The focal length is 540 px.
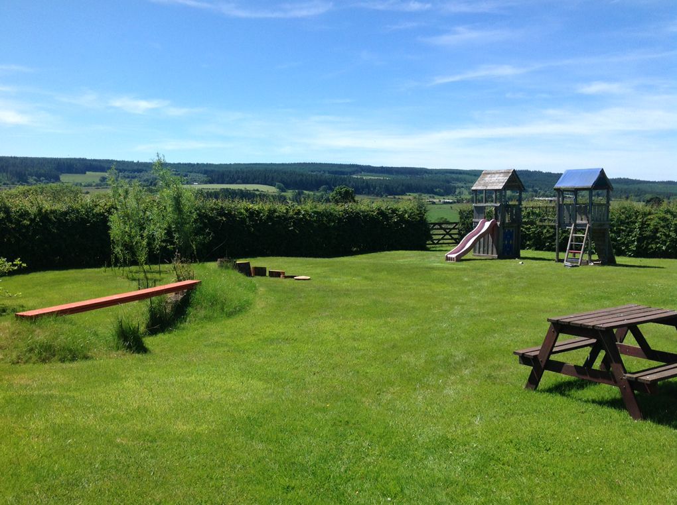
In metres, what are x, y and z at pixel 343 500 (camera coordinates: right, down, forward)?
(0.04, 1.93, 4.21)

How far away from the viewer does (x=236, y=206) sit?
28.5 metres

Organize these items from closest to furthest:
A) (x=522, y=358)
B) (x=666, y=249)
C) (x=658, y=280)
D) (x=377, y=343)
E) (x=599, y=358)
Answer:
(x=522, y=358) < (x=599, y=358) < (x=377, y=343) < (x=658, y=280) < (x=666, y=249)

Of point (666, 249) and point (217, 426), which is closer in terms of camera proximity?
point (217, 426)

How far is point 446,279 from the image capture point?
18406mm

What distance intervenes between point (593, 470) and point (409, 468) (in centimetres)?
154

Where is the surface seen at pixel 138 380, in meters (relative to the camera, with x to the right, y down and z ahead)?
(-2.60, 1.66, 7.03)

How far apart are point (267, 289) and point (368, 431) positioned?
9.52 meters

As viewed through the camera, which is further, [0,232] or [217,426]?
[0,232]

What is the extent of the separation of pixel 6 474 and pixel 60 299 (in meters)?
12.5

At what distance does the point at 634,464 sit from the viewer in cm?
461

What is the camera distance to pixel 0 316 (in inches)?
393

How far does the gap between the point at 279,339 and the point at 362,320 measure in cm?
218

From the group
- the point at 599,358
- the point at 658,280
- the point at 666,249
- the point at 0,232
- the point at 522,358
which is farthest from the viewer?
the point at 666,249

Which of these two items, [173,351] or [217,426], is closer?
[217,426]

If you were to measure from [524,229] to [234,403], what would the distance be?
29186 millimetres

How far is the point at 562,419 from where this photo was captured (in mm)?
5645

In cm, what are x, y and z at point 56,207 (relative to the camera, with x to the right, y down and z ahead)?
(-1232, -196, 2364)

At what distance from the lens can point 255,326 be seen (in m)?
11.0

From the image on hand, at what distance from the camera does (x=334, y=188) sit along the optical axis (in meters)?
75.6

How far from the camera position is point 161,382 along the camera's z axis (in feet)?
22.8

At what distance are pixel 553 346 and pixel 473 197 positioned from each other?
77.9 feet

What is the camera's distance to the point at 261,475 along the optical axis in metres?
4.50
